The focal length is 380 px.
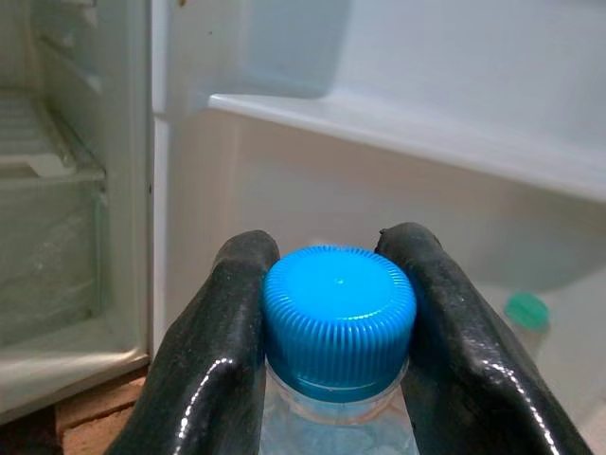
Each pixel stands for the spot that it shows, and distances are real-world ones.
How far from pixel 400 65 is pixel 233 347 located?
248 millimetres

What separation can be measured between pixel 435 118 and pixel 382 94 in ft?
0.131

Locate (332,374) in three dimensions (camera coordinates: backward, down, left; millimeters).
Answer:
(-66, 26, -5)

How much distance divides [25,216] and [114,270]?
12.6cm

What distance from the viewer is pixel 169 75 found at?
0.220 metres

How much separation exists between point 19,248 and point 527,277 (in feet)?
1.690

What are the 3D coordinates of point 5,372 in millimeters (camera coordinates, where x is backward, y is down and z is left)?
(-454, 178, 355)

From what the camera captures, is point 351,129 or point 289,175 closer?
point 351,129

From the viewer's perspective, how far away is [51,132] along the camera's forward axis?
457 millimetres

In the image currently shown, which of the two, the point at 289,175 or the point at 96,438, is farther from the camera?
the point at 96,438

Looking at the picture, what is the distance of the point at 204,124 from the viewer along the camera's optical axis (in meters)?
0.246

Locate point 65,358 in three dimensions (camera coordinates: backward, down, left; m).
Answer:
(-0.482, 0.172, 0.301)

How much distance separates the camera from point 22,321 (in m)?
0.479

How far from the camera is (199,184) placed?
0.270 meters

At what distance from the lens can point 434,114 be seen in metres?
0.262

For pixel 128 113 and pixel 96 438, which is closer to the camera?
pixel 128 113

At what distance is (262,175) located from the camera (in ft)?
0.952

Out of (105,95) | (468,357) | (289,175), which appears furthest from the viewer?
(105,95)

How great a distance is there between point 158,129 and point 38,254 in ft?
1.064

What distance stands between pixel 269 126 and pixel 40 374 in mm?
435

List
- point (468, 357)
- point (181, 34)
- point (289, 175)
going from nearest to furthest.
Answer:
1. point (468, 357)
2. point (181, 34)
3. point (289, 175)

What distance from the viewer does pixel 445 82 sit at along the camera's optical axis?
0.255 m

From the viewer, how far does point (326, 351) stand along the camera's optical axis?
0.211 ft
